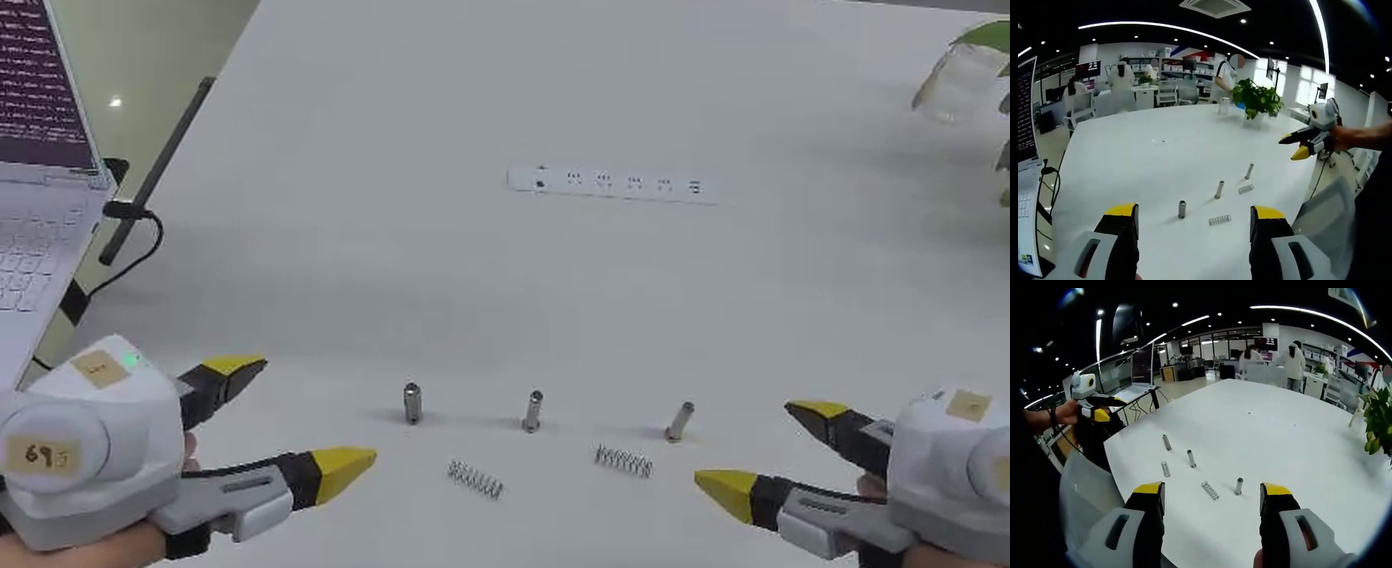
depth of the pins located at (1220, 190): 0.33 m
the pins located at (1220, 190) to pixel (1087, 133) straight line: 0.77 m
distant one of pixel (1200, 80), pixel (1285, 126): Pixel (1200, 80)
pixel (1187, 94) depth from viewpoint: 2.36 m
distance camera to pixel (1108, 55): 3.61 m
foreground pick, pixel (1087, 133) vs pixel (1164, 103): Pixel (1087, 133)
